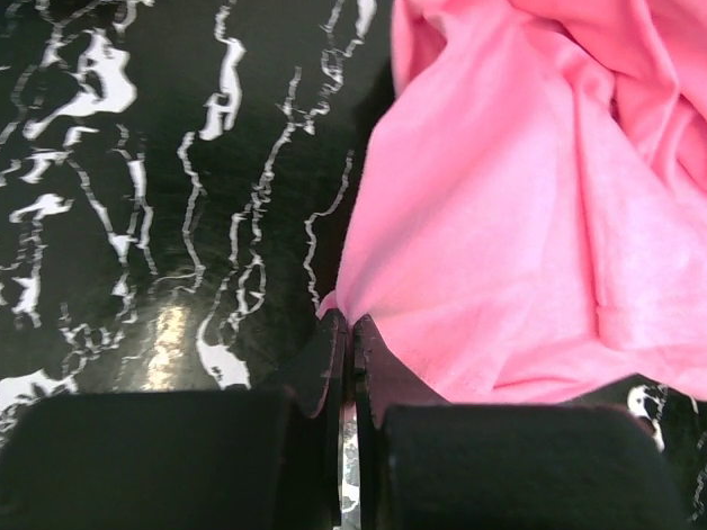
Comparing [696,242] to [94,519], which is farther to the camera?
[696,242]

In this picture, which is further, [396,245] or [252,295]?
[252,295]

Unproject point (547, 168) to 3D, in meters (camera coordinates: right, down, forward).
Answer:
(0.085, -0.042, 0.191)

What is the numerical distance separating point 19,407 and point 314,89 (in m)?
0.190

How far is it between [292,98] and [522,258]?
131 millimetres

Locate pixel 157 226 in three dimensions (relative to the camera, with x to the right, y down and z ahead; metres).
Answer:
(-0.087, -0.017, 0.196)

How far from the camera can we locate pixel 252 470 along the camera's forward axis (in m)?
0.032

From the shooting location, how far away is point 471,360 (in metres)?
0.179

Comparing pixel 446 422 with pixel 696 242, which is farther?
pixel 696 242

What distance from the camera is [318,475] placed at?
0.178ft

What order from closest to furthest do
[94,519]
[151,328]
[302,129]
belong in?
[94,519]
[151,328]
[302,129]

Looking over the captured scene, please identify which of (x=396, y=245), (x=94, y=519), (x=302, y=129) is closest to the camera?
(x=94, y=519)

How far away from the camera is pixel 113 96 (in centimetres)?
19.9

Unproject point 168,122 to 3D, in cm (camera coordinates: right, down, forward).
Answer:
(-8.5, -6.6, 20.2)

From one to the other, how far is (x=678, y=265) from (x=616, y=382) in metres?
0.068

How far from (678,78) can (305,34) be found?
0.577 ft

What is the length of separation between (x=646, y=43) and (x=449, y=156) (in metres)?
0.109

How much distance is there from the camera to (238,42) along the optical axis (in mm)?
211

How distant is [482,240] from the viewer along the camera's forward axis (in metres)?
0.178

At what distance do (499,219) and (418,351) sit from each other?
0.065m

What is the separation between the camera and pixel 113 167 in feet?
0.641

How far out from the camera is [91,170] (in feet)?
0.635

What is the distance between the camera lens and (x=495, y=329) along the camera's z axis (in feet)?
0.595
